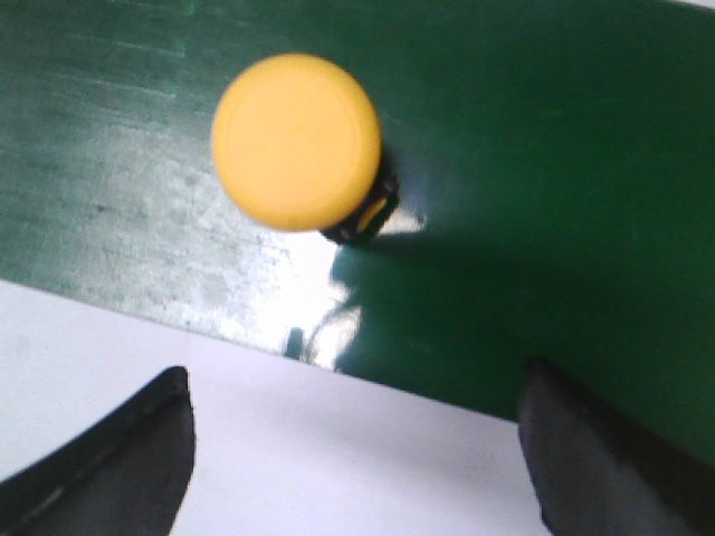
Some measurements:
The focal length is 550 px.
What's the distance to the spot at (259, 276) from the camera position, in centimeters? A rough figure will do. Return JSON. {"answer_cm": 20}
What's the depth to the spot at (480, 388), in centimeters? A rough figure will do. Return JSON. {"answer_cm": 19}
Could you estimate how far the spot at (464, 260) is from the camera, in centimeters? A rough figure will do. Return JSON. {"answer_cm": 19}
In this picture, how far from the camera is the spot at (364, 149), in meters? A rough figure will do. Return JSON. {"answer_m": 0.11}
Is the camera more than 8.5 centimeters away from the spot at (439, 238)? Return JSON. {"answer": true}
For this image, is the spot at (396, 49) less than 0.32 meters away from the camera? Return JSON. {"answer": true}
